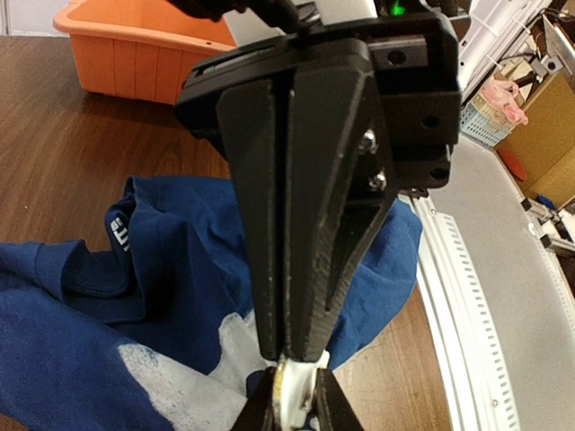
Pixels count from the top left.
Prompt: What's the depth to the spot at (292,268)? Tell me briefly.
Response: Approximately 7.2 centimeters.

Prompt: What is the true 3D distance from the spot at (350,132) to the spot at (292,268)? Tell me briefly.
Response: Roughly 3.6 centimeters in a straight line.

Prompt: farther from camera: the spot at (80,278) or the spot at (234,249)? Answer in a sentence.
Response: My answer is the spot at (234,249).

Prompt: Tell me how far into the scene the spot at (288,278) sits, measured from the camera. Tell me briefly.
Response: Close to 7.2 centimeters.

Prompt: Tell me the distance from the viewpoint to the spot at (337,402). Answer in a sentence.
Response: The camera is 6.9 centimeters from the spot at (337,402).

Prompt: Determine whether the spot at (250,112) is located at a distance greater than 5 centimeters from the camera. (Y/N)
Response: Y

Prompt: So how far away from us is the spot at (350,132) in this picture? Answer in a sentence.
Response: It's 7.0 centimeters away.

